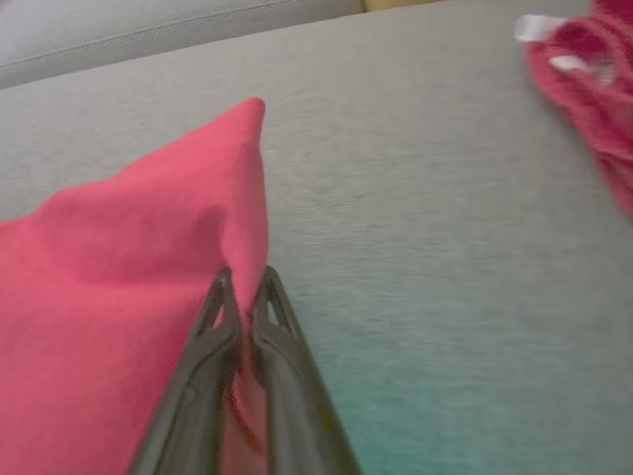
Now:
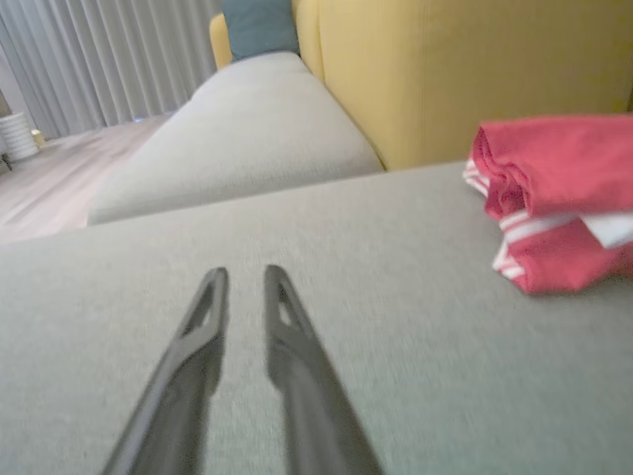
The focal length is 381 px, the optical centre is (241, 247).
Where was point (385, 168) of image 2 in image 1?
[363, 1]
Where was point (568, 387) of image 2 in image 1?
[551, 429]
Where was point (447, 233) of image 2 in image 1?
[422, 131]
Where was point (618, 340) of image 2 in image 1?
out of view
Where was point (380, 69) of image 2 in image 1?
out of view
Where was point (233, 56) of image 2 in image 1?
out of view
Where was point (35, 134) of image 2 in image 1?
out of view
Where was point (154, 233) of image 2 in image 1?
[28, 116]
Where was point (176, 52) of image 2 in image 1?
out of view
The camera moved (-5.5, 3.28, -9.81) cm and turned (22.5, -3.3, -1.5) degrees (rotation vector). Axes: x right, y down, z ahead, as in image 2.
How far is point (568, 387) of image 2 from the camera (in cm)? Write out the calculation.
In image 1: (551, 429)
Lens distortion: too large to triangulate
Depth ~ 17.9 cm
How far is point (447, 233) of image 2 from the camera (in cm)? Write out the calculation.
In image 1: (422, 131)
Lens distortion: small
With the camera's turn undone = (422, 131) rotated by (-22.5, 3.3, 1.5) degrees = (443, 288)
Shift in y = 288 - 233 = 55 px
Pixels from centre = 288 - 247 = 41 px
Depth = (focal length * move down - pixels from centre * move ahead) / shift = (381 * 3.28 - 41 * (-9.81)) / 55 = (1249.68 - (-402.21)) / 55 = 1651.89 / 55 = 30.0 cm
